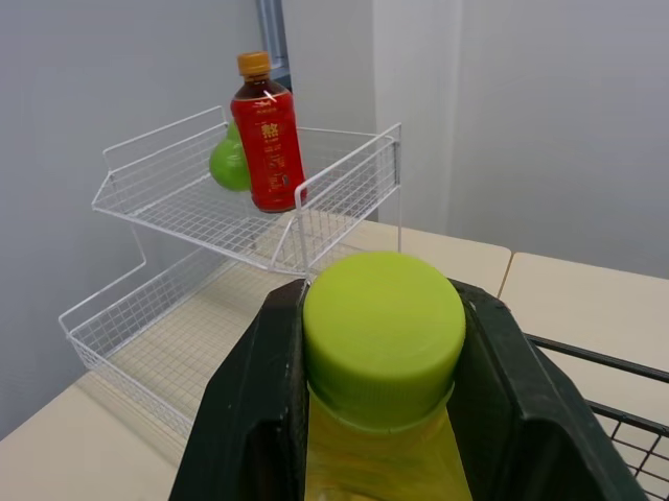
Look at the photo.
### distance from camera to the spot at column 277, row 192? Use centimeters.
about 41.5 cm

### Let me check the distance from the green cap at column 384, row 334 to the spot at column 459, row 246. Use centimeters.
about 57.0 cm

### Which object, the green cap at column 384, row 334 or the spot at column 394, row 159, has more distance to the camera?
the spot at column 394, row 159

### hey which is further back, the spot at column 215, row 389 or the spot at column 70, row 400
the spot at column 70, row 400

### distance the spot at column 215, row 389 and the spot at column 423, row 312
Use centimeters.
about 3.8 cm

